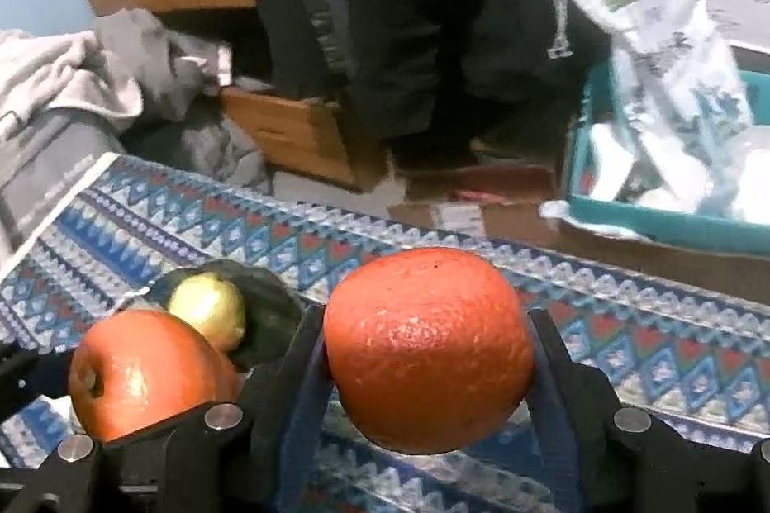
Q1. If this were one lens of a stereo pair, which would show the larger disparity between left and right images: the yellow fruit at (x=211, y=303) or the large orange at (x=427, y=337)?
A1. the large orange

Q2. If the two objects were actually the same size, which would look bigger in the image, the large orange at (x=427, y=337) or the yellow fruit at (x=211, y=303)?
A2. the large orange

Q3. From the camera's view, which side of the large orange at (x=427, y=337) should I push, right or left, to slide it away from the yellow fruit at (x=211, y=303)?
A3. left

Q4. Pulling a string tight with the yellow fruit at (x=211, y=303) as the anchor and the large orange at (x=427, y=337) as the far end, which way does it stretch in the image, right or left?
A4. right

